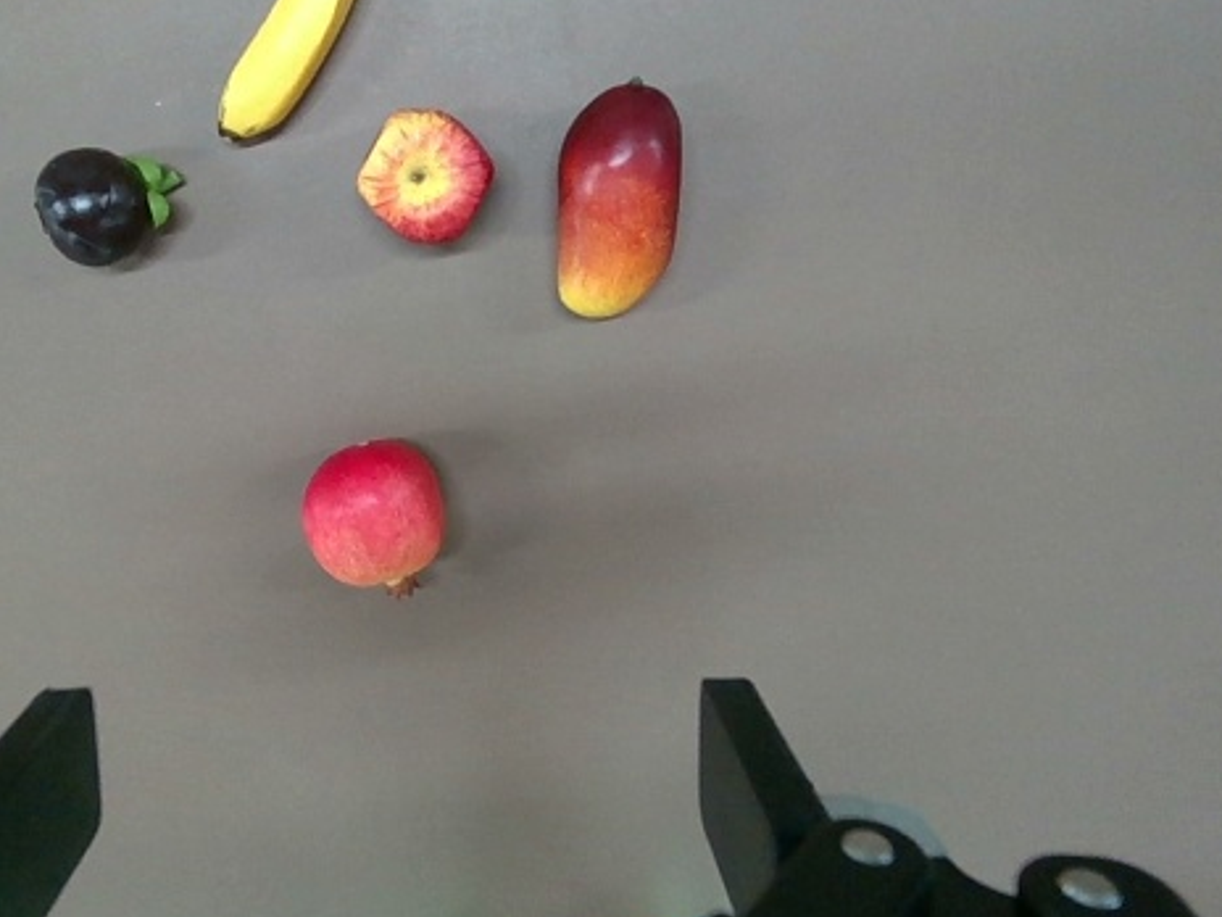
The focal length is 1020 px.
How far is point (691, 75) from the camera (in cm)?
54.8
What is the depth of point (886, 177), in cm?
55.4
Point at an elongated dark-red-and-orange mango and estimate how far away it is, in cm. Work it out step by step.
Pixel: (620, 193)
Endpoints: (618, 85), (618, 314)
Size in the image = 314 − 85 = 229 px
Physical size ≈ 11.7 cm
Depth = focal length × physical size / size in the image = 1020 × 11.7 / 229 = 52.1 cm
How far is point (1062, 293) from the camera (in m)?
0.563
